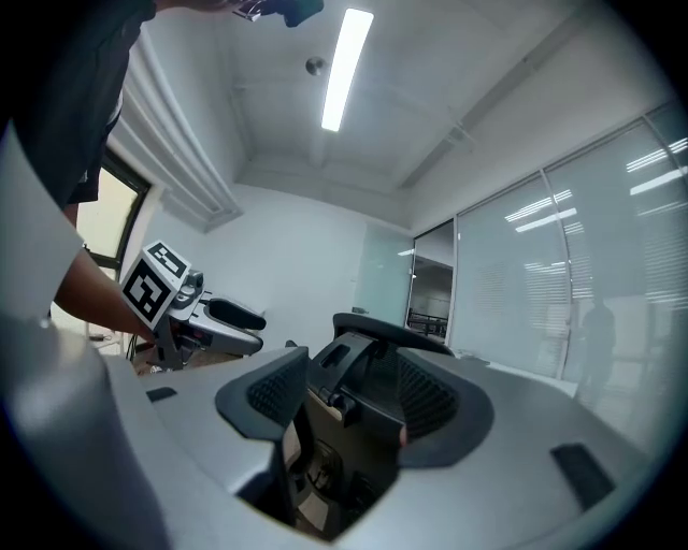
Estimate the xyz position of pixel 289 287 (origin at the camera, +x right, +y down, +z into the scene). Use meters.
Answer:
(-0.717, 0.188, 2.027)

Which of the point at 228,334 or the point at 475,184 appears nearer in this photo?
the point at 228,334

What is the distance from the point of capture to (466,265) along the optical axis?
4.687 ft

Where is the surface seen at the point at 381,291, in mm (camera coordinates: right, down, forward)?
(499, 262, 2215)

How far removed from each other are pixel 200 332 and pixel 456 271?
194.9cm

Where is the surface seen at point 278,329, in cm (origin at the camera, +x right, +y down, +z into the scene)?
(-85.5, 73.0, 194.7)

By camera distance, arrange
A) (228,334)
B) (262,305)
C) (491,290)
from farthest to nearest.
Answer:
1. (262,305)
2. (491,290)
3. (228,334)

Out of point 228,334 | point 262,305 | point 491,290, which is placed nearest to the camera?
point 228,334

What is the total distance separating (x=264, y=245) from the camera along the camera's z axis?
2031mm

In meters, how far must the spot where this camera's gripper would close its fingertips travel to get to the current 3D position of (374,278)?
2.16

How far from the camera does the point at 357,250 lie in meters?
2.22

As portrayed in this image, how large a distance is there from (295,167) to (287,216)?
892 millimetres

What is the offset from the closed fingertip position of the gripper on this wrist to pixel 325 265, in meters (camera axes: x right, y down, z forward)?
(-0.258, -0.146, 2.022)

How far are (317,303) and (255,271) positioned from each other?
931mm

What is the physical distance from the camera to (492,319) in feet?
3.43

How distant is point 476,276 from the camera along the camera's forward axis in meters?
1.29

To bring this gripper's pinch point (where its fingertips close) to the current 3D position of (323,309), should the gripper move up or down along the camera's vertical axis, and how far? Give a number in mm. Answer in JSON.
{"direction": "down", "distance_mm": 430}

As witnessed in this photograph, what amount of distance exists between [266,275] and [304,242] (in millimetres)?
675

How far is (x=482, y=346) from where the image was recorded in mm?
1071

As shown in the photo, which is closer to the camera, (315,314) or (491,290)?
(491,290)

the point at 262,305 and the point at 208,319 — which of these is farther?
the point at 262,305

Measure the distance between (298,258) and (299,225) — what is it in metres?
0.47

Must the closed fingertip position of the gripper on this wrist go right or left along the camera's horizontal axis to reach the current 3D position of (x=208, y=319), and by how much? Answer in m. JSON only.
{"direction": "left", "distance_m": 0.170}

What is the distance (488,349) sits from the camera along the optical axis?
100.5cm

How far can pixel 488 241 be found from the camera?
119.7 centimetres

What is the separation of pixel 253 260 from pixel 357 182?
1.95 metres

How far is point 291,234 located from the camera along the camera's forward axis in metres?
2.10
